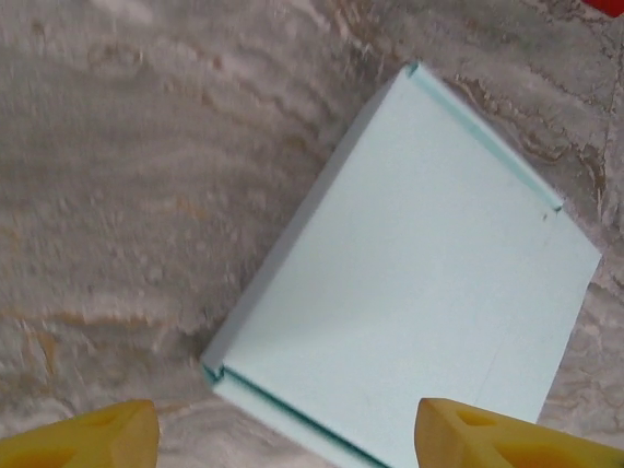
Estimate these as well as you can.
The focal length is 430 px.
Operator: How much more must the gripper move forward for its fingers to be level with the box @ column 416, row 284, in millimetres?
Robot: 82 mm more.
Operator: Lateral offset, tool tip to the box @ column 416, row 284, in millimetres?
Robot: Maybe 52 mm to the right.
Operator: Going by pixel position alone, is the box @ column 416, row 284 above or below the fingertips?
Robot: In the photo, the box @ column 416, row 284 is above the fingertips.
